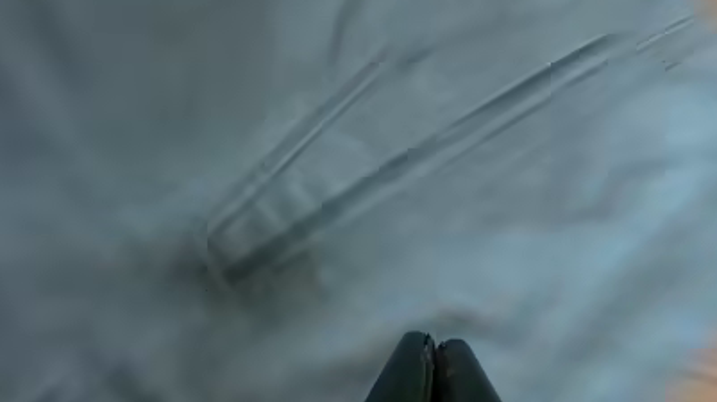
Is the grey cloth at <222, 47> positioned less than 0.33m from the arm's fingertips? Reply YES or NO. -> YES
